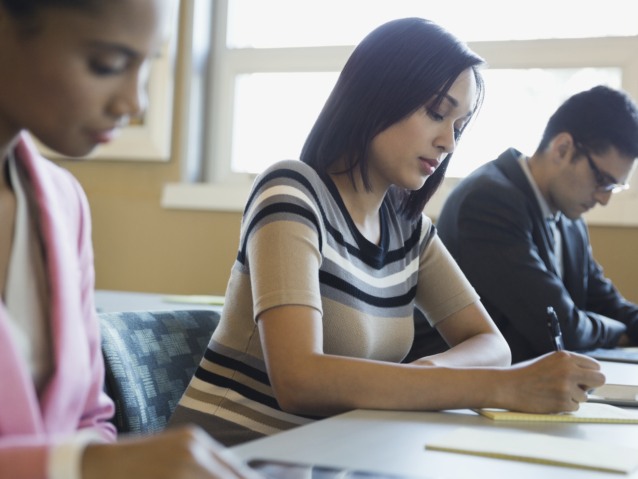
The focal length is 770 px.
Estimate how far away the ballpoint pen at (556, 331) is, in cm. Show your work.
Edges: (549, 306), (559, 350)
True size across the view ≈ 8.5 cm
Size in pixels = √((559 − 549)² + (350 − 306)²) = 45 px
Distance from the camera = focal length × true size / size in pixels = 770 × 8.5 / 45 = 145.4 cm
